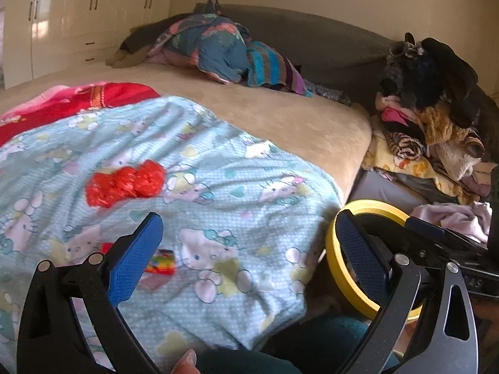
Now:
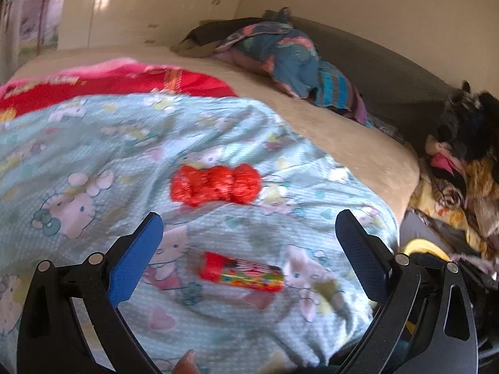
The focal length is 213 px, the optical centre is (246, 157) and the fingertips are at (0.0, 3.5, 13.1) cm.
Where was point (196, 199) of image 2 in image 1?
[106, 200]
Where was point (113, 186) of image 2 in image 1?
[42, 203]
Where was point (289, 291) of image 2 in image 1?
[187, 273]
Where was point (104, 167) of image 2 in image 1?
[36, 189]
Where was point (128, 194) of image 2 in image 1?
[52, 207]
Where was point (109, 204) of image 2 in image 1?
[41, 218]
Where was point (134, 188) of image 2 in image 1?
[56, 201]
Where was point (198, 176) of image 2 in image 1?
[106, 180]
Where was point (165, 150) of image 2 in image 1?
[82, 164]
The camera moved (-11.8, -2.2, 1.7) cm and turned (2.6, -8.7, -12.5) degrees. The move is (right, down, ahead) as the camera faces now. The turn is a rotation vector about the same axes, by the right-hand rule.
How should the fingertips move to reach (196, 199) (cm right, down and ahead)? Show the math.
In image 1: (106, 200)
Lens distortion: too large to triangulate
Depth by eye ≈ 29.7 cm
Right of the camera ≈ -7.2 cm
Down from the camera ≈ 6.0 cm
From the fingertips = (right, down, depth) - fingertips = (-7.2, 6.0, 29.7) - (0.0, 3.5, 13.1) = (-7.2, 2.5, 16.6) cm
If I closed now, would that point be between the fingertips? no
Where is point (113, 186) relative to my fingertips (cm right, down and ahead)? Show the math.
In image 1: (42, 203)
Lens distortion: too large to triangulate
Depth by eye ≈ 23.5 cm
Right of the camera ≈ -17.3 cm
Down from the camera ≈ 3.7 cm
From the fingertips = (right, down, depth) - fingertips = (-17.3, 3.7, 23.5) - (0.0, 3.5, 13.1) = (-17.3, 0.2, 10.4) cm
If I closed now, would that point be between the fingertips? no
